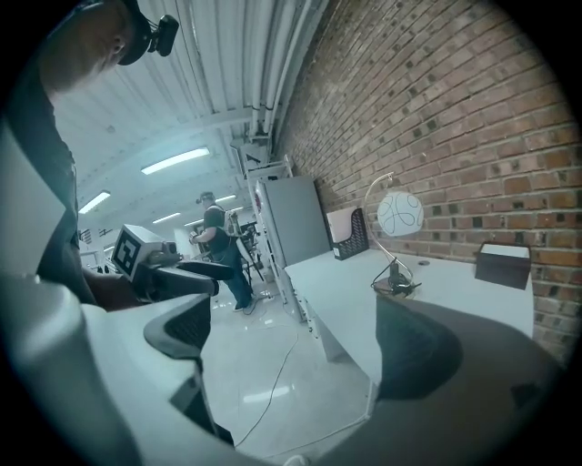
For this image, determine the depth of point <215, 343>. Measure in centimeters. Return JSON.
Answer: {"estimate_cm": 116.7}
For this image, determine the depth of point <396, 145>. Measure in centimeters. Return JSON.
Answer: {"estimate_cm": 51.0}
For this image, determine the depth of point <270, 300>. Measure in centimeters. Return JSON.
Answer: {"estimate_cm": 194.1}
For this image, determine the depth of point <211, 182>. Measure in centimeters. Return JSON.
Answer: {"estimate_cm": 332.4}
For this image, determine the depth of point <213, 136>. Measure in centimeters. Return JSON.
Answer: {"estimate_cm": 194.0}
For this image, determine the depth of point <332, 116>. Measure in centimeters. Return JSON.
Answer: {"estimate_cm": 82.8}
